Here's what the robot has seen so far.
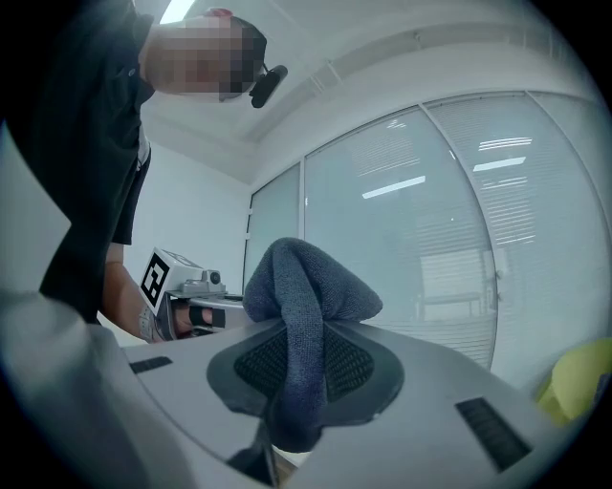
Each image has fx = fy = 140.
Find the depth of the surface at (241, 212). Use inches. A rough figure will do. The depth is 67 inches.
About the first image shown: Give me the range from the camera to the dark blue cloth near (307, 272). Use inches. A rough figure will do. 4 inches, roughly.
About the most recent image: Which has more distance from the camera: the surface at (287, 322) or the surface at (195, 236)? I'd go with the surface at (195, 236).
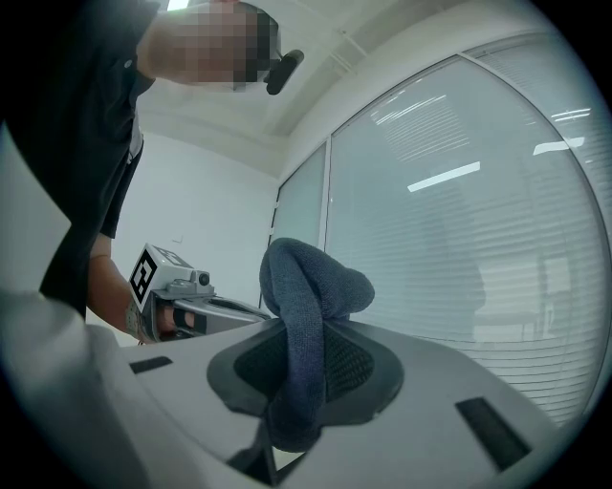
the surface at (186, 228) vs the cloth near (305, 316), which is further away My answer is the surface at (186, 228).
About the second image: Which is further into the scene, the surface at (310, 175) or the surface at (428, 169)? The surface at (310, 175) sits farther back.
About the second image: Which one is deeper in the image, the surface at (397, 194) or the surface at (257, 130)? The surface at (257, 130) is further.
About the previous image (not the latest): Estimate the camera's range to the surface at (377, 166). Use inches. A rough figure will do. Its depth is about 32 inches.
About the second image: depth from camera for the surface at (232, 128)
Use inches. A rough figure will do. Estimated at 60 inches.
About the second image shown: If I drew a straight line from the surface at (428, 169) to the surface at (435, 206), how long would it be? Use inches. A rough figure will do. ~6 inches
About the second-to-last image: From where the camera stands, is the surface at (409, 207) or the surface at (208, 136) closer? That would be the surface at (409, 207).
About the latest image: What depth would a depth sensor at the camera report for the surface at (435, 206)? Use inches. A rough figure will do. 15 inches, roughly.
